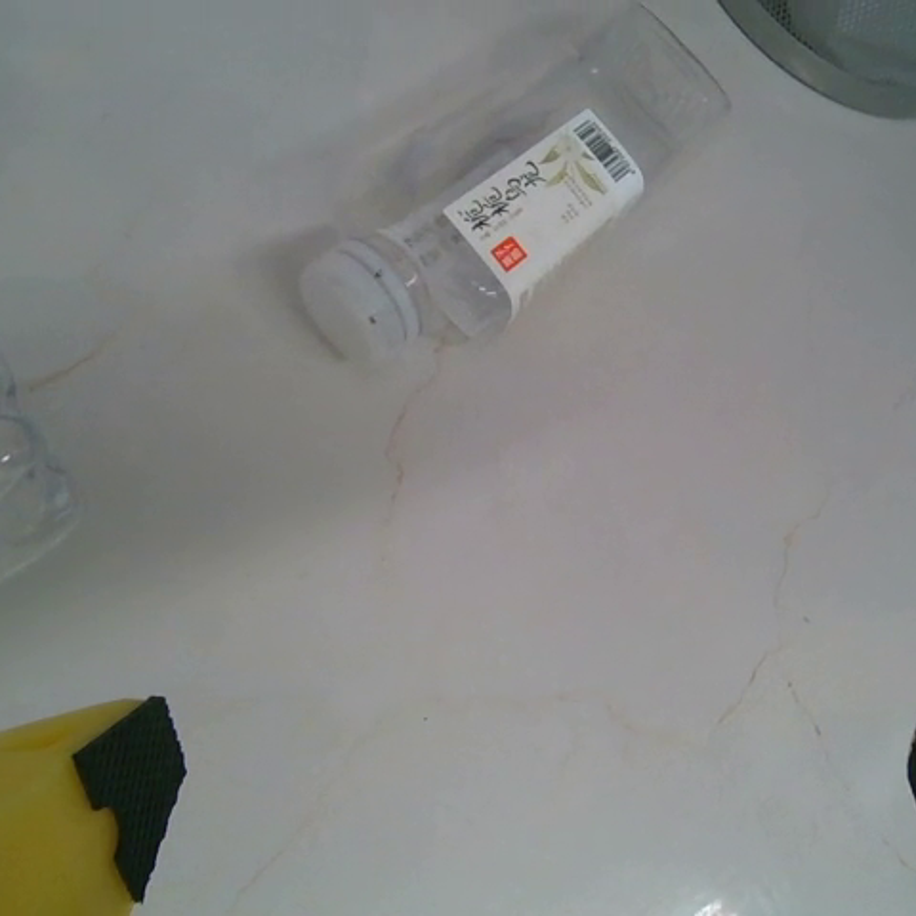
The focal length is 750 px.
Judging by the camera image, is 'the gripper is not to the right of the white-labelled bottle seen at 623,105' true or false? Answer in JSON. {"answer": "true"}
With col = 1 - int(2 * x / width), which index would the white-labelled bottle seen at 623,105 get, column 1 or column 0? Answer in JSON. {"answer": "column 0"}
